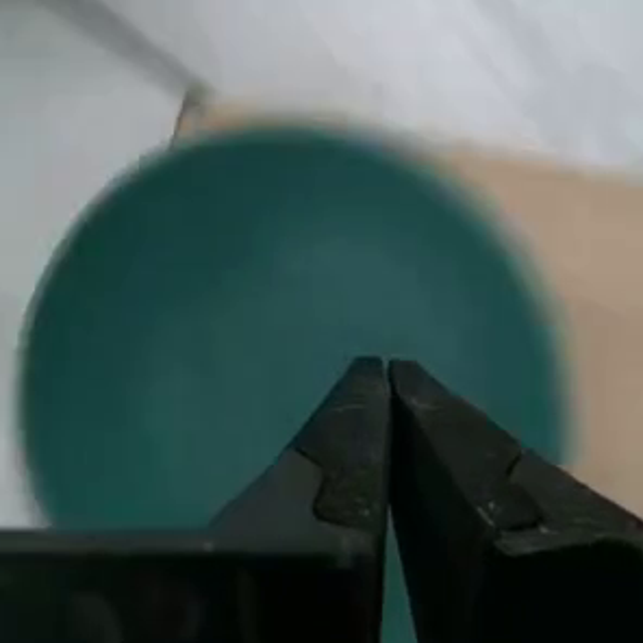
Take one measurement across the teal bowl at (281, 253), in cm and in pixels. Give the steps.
Real span ≈ 13.4 cm
Edges: (22, 364), (524, 271)
Apparent span = sqrt((524 - 22)^2 + (364 - 271)^2) = 511 px
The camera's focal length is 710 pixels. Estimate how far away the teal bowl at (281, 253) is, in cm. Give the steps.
Depth = focal length * real span / apparent span = 710 * 13.4 / 511 = 18.6 cm
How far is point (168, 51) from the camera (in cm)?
37.6
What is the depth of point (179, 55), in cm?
37.4
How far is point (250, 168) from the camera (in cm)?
19.4
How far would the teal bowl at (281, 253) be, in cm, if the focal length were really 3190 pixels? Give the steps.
Depth = focal length * real span / apparent span = 3190 * 13.4 / 511 = 83.7 cm
